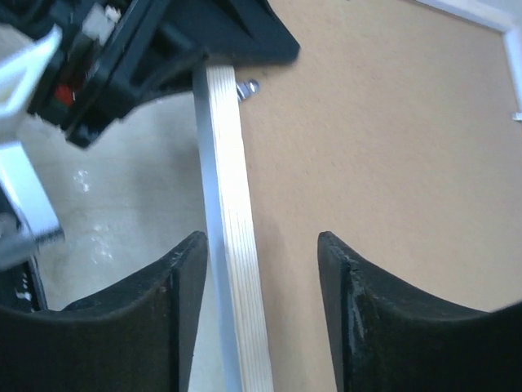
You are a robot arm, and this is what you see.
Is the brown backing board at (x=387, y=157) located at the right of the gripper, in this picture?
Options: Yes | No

Yes

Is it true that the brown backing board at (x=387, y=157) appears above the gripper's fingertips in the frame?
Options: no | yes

yes

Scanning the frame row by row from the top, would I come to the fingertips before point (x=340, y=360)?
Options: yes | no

yes

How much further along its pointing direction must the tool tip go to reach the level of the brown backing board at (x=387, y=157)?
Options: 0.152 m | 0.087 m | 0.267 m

0.087 m

